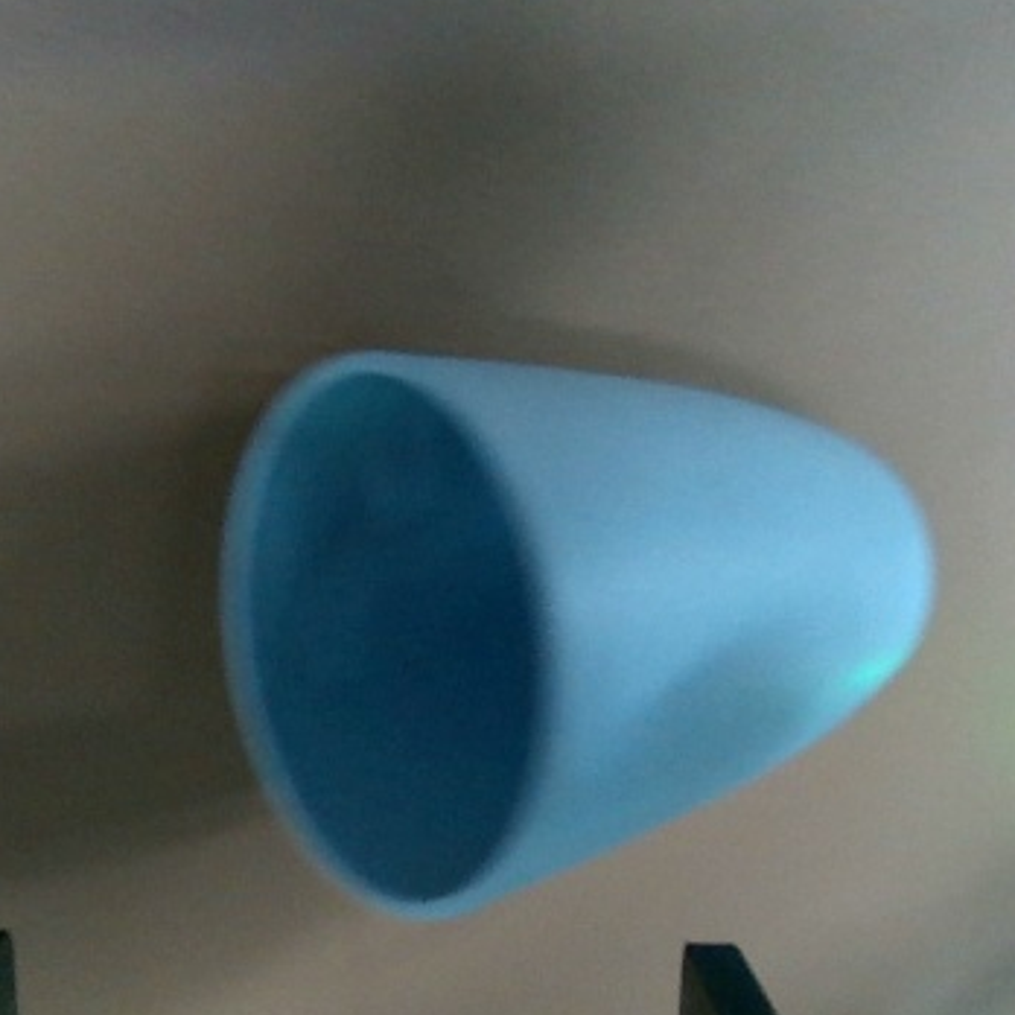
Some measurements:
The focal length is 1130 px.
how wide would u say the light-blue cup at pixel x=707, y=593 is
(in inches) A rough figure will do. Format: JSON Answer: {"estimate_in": 3}
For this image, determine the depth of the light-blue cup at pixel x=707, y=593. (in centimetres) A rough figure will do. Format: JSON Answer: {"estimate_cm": 16}
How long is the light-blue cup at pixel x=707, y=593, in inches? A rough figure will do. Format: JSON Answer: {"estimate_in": 5}
